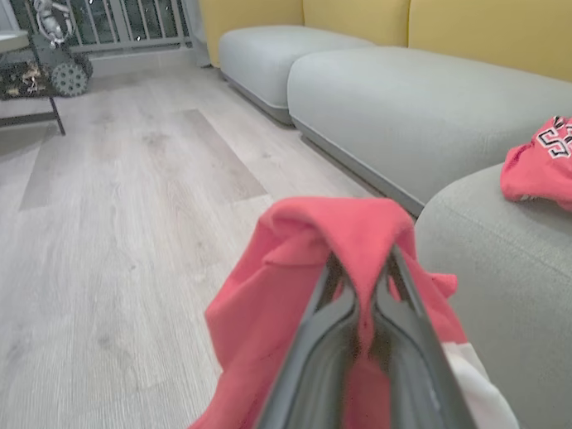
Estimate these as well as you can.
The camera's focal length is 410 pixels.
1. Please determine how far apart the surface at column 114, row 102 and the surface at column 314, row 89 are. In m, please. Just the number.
1.65
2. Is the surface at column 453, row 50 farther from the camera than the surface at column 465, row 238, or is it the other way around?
surface at column 453, row 50
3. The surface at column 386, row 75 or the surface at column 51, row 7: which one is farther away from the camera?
surface at column 51, row 7
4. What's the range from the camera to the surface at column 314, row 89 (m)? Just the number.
1.50
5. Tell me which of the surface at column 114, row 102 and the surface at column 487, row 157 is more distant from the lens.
surface at column 114, row 102
